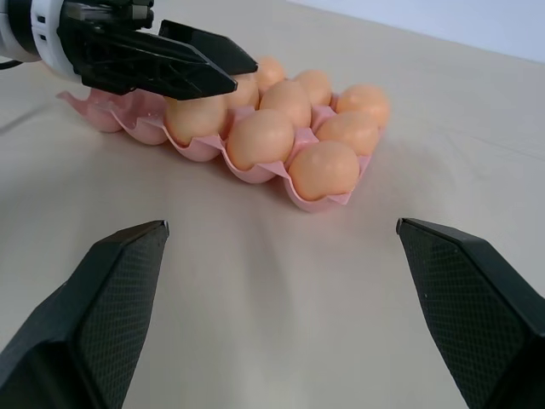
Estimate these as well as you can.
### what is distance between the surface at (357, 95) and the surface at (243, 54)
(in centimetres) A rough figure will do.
approx. 10 centimetres

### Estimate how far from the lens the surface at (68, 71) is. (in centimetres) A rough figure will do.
approx. 19 centimetres

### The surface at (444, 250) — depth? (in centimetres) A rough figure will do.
approx. 8 centimetres

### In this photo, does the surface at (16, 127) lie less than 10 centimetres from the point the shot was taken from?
no

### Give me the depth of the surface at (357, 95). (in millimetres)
approx. 269 millimetres

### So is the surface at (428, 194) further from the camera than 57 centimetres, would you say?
no

